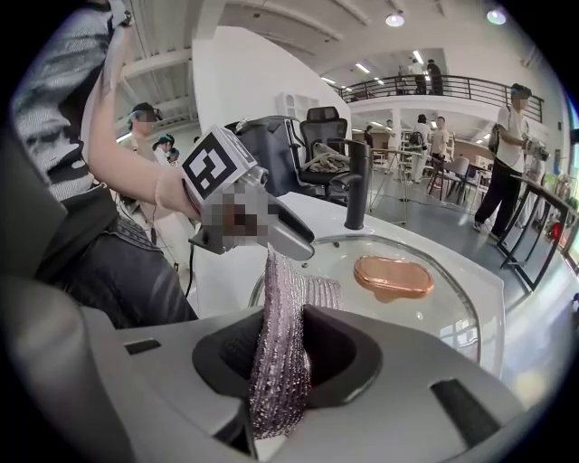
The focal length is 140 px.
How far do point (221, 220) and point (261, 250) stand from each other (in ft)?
0.445

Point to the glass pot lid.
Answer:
[430,318]

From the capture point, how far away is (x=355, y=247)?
0.237 m

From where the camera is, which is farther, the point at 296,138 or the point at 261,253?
the point at 296,138

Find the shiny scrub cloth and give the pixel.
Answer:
(282, 294)

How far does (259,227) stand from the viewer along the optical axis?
0.482 ft

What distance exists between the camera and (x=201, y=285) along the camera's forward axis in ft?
0.647

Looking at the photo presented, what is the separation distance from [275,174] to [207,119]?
96.5 cm

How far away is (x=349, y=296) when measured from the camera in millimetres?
167

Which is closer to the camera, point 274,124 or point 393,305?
point 393,305

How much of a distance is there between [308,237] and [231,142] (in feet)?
0.533

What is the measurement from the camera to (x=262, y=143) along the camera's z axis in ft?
3.820

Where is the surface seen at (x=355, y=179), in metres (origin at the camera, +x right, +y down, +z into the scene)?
(0.112, -0.097, 0.219)

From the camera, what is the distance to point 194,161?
11.3 cm

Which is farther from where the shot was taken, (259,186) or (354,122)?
(354,122)

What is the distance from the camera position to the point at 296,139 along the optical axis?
1.300 meters

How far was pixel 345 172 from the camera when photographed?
3.620 ft

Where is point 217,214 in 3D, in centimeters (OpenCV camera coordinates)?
(-8.0, -2.1, 13.5)

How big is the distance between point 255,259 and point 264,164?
1.298 meters
